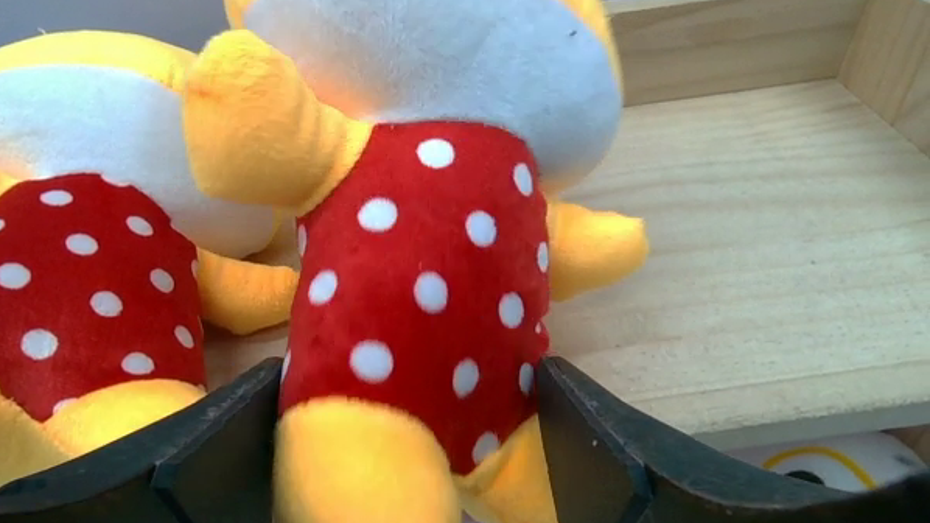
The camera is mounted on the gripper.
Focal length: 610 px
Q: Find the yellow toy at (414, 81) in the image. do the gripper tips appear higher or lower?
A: lower
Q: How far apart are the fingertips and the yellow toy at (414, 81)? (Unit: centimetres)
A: 6.6
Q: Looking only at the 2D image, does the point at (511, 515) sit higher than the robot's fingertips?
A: no
